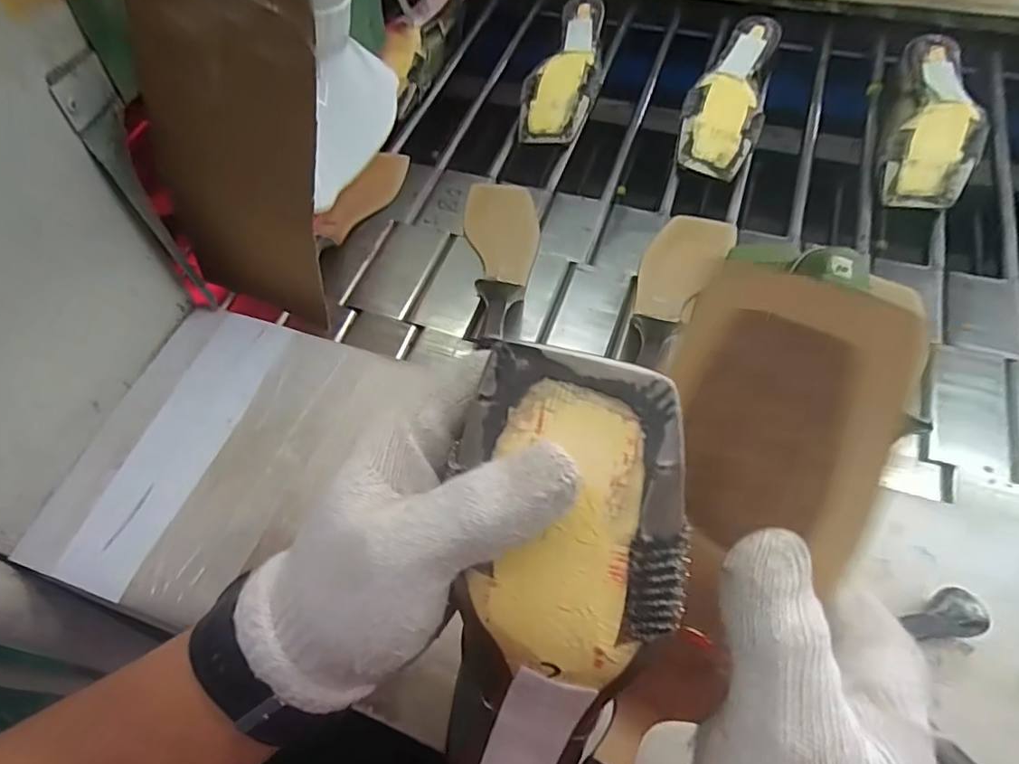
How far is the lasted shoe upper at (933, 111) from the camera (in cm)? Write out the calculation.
Endpoints: (952, 38), (912, 209)
True size ≈ 18.3 cm
Size in pixels = √((952 − 912)² + (209 − 38)²) = 176 px
Focal length ≈ 570 px
Depth = focal length × true size / size in pixels = 570 × 18.3 / 176 = 59.3 cm
